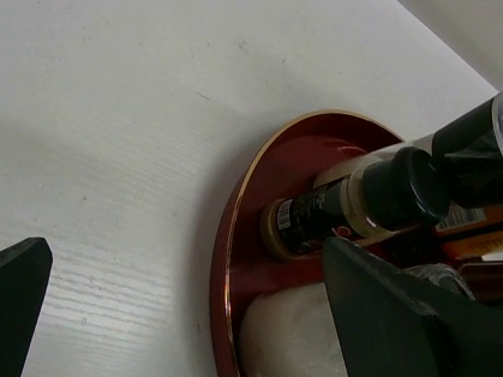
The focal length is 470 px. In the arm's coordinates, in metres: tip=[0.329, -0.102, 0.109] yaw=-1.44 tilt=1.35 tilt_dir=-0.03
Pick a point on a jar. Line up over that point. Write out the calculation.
Jar: at (390, 196)
Where the gripper would land: (70, 298)
Offset right in the image ≈ 0.114 m
Offset up in the image ≈ 0.046 m
Image right, in the arm's axes = (cos(yaw), sin(yaw)) = (cos(-1.44), sin(-1.44)) = (0.130, -0.991)
Image up, in the arm's axes = (-sin(yaw), cos(yaw)) = (0.991, 0.130)
Move = offset right * image right + offset up * image up = 0.114 * (0.130, -0.991) + 0.046 * (0.991, 0.130) = (0.060, -0.107) m
Goal = tip + move = (0.329, -0.102) + (0.060, -0.107) = (0.389, -0.209) m
Length of the move = sqrt(0.060^2 + (-0.107)^2) = 0.123 m
Lined up to begin with (within 0.02 m)? 0.123 >= 0.02, so no
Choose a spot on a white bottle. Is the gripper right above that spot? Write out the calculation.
White bottle: at (292, 358)
Where the gripper would land: (70, 298)
Offset right in the image ≈ 0.100 m
Offset up in the image ≈ -0.025 m
Image right, in the arm's axes = (cos(yaw), sin(yaw)) = (cos(-1.44), sin(-1.44)) = (0.130, -0.991)
Image up, in the arm's axes = (-sin(yaw), cos(yaw)) = (0.991, 0.130)
Move = offset right * image right + offset up * image up = 0.100 * (0.130, -0.991) + (-0.025) * (0.991, 0.130) = (-0.012, -0.102) m
Goal = tip + move = (0.329, -0.102) + (-0.012, -0.102) = (0.317, -0.204) m
Length of the move = sqrt((-0.012)^2 + (-0.102)^2) = 0.103 m
Lined up (within 0.02 m)? 0.103 >= 0.02, so no
